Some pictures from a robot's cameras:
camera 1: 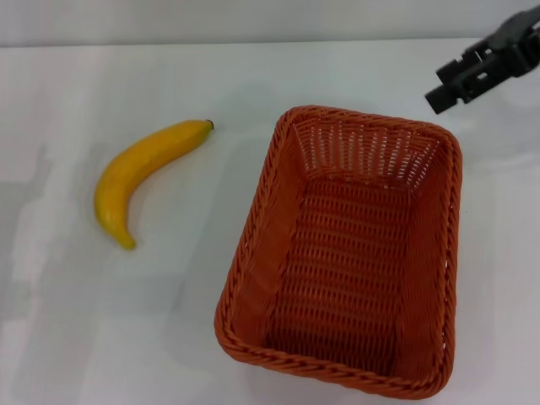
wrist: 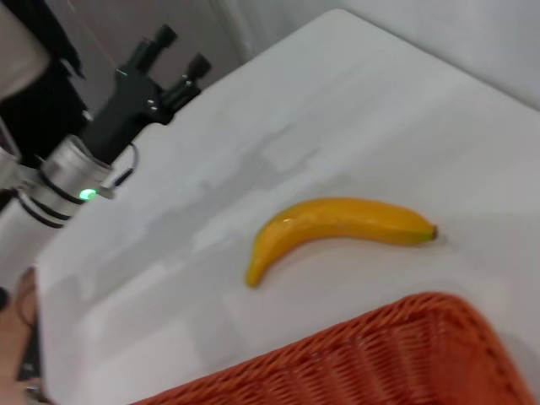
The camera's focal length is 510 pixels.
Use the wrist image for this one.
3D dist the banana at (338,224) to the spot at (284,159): 16cm
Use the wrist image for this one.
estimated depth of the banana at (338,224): 49cm
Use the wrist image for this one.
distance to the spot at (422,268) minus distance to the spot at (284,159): -17cm
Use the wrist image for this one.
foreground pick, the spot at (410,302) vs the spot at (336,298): The spot at (410,302)
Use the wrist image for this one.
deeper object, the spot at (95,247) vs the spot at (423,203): The spot at (95,247)
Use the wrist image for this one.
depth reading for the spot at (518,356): 38cm
